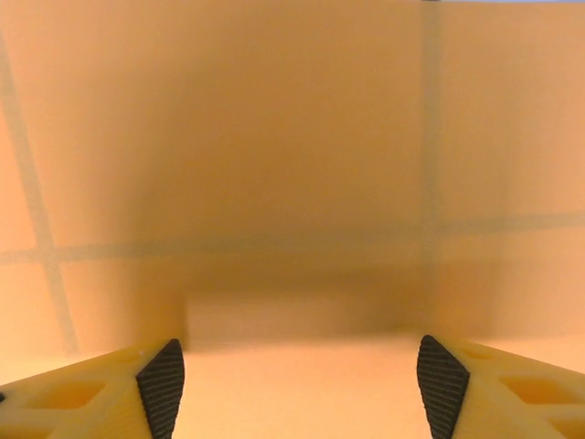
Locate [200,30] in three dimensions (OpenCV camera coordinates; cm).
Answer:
(-2.1, -4.4, 8.1)

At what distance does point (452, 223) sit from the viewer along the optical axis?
93mm

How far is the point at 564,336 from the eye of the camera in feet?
0.333

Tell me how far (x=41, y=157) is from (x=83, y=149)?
0.011 metres

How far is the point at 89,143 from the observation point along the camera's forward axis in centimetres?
8.7

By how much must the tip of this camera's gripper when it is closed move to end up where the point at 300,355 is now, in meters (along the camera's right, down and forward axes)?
(0.000, 0.003, 0.009)

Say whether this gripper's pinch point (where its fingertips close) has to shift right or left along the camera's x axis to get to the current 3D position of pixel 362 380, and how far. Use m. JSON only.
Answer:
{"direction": "right", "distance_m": 0.018}

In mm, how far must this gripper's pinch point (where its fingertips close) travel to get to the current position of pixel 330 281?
21

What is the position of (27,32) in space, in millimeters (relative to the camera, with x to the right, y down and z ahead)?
(-60, -43, 81)

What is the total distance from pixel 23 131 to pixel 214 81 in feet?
0.157

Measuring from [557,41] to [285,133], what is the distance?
6.6 centimetres

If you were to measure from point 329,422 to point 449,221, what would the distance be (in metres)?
0.069

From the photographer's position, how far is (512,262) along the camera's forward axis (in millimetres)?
96

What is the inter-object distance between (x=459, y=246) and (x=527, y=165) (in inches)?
1.02

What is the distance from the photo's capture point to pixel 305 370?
10.3 centimetres

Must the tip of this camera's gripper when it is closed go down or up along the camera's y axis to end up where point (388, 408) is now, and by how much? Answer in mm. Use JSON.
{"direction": "down", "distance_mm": 21}

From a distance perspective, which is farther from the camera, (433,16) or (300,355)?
(300,355)

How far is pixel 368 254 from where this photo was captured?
0.095 metres

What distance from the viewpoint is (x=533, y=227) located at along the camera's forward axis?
93 millimetres

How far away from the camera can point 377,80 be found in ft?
0.276

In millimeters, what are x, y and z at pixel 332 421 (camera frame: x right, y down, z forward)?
(12, 59, 108)

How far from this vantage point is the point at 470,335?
0.332ft
